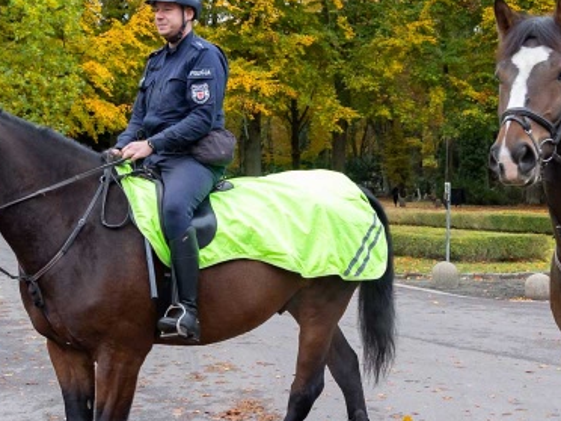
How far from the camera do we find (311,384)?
5.69 metres

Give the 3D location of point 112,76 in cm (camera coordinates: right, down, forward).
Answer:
(-524, -417, 2629)

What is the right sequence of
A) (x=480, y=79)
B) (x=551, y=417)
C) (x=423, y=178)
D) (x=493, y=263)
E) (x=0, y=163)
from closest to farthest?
(x=0, y=163)
(x=551, y=417)
(x=493, y=263)
(x=480, y=79)
(x=423, y=178)

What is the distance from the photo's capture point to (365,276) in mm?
5890

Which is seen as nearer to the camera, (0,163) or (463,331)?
(0,163)

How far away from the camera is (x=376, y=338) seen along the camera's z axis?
6.44 meters

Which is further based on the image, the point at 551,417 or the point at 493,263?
the point at 493,263

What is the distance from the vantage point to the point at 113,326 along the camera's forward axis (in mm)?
4866

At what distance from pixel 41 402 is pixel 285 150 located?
46683mm

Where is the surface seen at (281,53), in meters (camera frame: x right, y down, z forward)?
(0.01, -5.13, 27.90)

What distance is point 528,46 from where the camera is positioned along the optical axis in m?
4.11

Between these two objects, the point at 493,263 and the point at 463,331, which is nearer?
the point at 463,331

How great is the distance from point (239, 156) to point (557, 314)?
1526 inches

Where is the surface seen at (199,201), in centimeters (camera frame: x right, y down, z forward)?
(-50, -6, 521)

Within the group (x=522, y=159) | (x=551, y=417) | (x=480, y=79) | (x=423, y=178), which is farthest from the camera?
(x=423, y=178)

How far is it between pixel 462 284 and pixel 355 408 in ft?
34.3

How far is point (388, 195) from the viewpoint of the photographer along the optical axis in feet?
131

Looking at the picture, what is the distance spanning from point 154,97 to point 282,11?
77.3ft

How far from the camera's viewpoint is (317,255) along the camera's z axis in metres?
5.62

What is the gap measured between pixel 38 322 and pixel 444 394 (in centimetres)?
449

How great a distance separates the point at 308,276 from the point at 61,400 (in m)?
3.52

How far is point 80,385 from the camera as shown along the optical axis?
4.98 metres

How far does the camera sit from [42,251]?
15.9 feet
